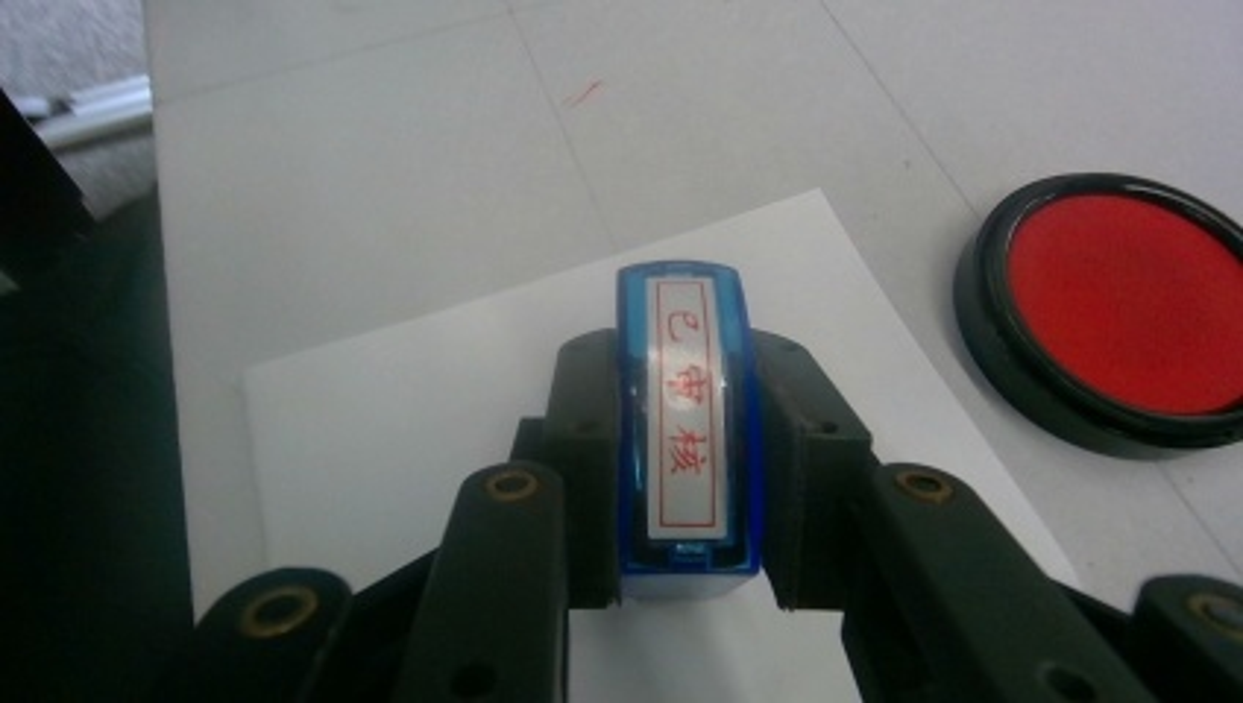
Measured from the camera, the red-lettered white label is 8 centimeters away.
The object referred to as the red-lettered white label is roughly 4 centimeters long.
